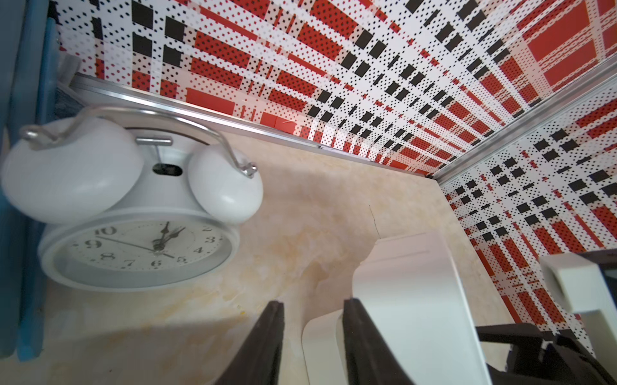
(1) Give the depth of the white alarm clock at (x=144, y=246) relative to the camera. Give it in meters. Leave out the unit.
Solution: 0.148
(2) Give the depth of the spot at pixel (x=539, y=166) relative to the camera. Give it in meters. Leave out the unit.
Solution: 0.538
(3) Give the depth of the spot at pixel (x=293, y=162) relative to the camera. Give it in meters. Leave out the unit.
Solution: 0.359
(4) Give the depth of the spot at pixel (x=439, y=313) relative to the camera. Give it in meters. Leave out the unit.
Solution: 0.107
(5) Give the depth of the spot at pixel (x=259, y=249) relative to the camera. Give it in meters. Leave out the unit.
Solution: 0.253
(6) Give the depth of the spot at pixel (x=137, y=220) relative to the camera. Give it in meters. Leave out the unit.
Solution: 0.109
